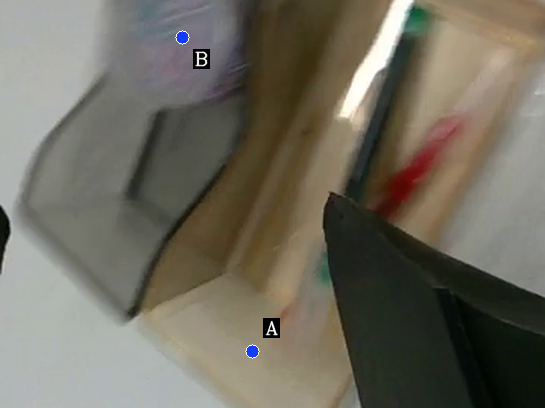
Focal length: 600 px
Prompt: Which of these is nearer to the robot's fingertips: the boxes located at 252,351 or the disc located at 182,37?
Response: disc

